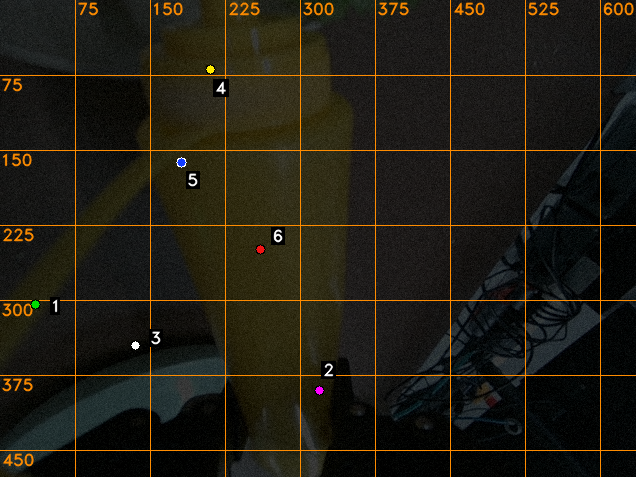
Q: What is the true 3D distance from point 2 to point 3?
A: around 177 mm
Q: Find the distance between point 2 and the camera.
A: around 113 mm
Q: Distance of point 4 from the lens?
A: around 61 mm
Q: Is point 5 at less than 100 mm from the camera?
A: yes
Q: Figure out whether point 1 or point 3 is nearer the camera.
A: point 1
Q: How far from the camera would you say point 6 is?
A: around 75 mm
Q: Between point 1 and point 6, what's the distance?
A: around 38 mm
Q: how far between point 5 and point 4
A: around 16 mm
